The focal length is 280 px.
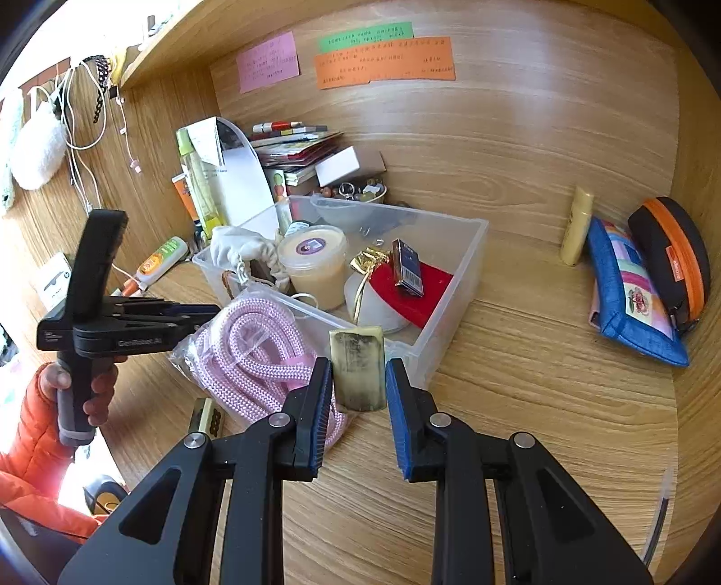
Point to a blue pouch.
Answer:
(631, 292)

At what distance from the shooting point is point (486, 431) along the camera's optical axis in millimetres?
168

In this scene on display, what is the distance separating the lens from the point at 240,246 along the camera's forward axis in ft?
0.760

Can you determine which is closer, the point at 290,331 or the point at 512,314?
the point at 290,331

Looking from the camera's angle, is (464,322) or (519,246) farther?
(519,246)

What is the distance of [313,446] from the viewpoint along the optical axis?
72 mm

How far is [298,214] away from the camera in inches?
14.37

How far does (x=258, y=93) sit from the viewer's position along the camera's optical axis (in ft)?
1.266

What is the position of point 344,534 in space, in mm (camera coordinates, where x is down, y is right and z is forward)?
(147, -8, 129)

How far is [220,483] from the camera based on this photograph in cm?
6.2

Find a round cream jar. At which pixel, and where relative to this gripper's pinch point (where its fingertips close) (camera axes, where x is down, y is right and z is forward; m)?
(316, 265), offset (-0.066, -0.035, 0.105)

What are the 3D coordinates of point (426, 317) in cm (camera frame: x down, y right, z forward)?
(1.3, 5.1, 19.9)

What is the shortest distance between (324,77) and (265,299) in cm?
36.9

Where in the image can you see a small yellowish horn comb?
(358, 369)

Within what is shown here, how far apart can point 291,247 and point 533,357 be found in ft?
0.806

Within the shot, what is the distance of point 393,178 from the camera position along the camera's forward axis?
1.293ft

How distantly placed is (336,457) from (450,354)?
125 mm

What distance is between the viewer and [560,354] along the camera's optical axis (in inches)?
7.85

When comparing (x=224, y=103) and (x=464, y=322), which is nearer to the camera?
(x=464, y=322)

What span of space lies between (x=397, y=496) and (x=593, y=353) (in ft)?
0.706
